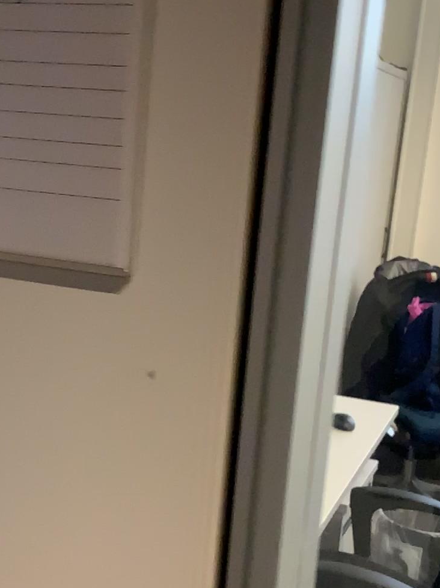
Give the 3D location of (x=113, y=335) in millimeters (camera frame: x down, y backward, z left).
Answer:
(20, -458, 51)

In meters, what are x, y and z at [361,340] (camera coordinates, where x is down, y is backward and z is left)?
(0.09, -1.98, -0.29)

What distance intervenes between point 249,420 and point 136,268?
0.09 metres

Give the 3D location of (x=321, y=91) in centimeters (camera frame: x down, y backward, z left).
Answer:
(-8, -41, -4)

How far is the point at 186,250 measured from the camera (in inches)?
17.5

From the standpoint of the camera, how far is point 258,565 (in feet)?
1.50

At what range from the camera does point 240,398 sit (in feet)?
1.47

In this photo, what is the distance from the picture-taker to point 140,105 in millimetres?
439

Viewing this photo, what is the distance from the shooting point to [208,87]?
43cm

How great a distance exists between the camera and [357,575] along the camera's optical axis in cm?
208

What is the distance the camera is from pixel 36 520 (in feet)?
1.59

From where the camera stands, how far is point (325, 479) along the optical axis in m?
1.05

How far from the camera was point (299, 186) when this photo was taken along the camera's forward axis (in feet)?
1.38
